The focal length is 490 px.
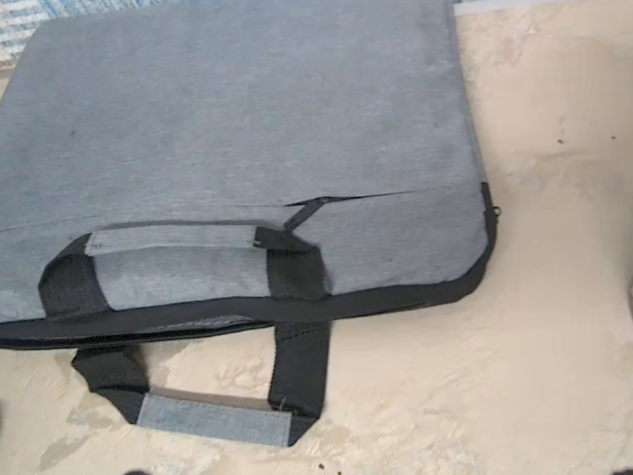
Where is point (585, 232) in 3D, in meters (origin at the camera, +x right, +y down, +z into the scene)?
(0.191, -0.004, 0.325)

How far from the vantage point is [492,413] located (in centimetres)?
29.2

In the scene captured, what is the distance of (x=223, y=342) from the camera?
35.5cm

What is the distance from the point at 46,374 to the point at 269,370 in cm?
16.4

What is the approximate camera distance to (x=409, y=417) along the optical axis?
30.3 centimetres

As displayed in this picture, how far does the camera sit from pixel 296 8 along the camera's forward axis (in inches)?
17.60

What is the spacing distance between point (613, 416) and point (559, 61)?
0.271 m

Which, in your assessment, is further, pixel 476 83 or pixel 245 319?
pixel 476 83

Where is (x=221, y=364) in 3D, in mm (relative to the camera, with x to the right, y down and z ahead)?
(-62, 80, 349)

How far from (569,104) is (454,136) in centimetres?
11.0

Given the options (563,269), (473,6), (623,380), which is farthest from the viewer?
(473,6)

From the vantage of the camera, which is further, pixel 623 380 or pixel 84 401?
pixel 84 401

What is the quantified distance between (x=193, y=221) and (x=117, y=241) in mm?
49

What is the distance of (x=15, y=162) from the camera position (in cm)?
43.5

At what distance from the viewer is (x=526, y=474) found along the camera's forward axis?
27.3cm

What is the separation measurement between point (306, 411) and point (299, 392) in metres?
0.014

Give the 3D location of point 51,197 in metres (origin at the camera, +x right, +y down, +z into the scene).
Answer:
(-0.197, -0.029, 0.404)

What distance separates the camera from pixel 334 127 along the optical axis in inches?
14.90

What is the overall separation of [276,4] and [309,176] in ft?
0.605

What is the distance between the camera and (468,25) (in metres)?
0.436

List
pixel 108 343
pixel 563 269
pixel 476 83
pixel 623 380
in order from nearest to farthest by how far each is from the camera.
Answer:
1. pixel 623 380
2. pixel 563 269
3. pixel 108 343
4. pixel 476 83

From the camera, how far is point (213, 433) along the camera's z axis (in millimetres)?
323

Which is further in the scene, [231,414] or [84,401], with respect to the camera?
[84,401]
